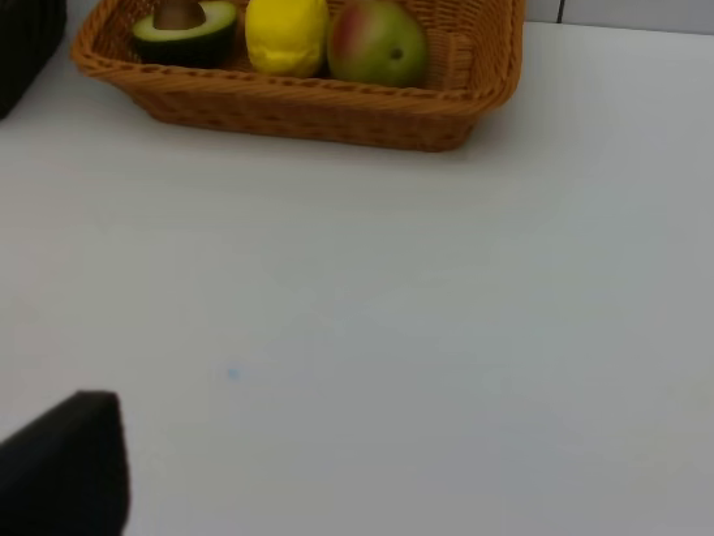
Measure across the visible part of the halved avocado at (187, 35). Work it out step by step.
Actual size ~ 6.8 cm
Opposite edges: (133, 35), (235, 35)
Apparent size = 235 - 133 = 102 px
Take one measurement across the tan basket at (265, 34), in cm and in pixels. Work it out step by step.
Actual size ~ 28.5 cm
Opposite edges: (88, 19), (520, 56)
Apparent size = sqrt((520 - 88)**2 + (56 - 19)**2) = 434 px
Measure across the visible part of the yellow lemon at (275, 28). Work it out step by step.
Actual size ~ 5.4 cm
Opposite edges: (245, 28), (327, 28)
Apparent size = 327 - 245 = 82 px
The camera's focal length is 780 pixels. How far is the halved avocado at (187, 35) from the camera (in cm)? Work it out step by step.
Distance = focal length * actual size / apparent size = 780 * 6.8 / 102 = 52.0 cm
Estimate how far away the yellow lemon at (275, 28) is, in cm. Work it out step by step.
Distance = focal length * actual size / apparent size = 780 * 5.4 / 82 = 51.4 cm
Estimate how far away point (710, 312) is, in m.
0.44
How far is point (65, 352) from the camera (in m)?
0.42
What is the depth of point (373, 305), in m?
0.44
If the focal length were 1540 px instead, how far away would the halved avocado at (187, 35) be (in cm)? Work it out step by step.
Distance = focal length * actual size / apparent size = 1540 * 6.8 / 102 = 102.7 cm
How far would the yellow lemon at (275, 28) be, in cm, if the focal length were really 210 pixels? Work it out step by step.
Distance = focal length * actual size / apparent size = 210 * 5.4 / 82 = 13.8 cm
